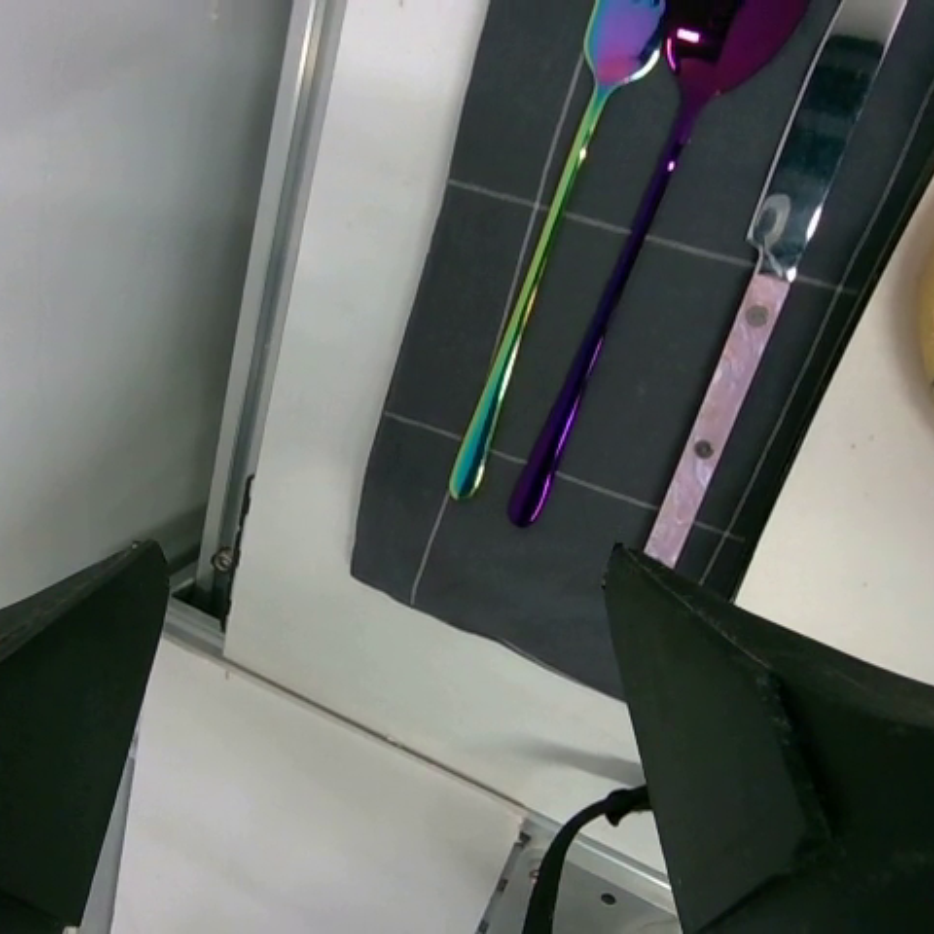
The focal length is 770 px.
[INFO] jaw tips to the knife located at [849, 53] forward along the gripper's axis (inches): 6
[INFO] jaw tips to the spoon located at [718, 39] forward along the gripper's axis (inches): 6
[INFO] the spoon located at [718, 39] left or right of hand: right
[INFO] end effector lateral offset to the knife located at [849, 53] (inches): right 5
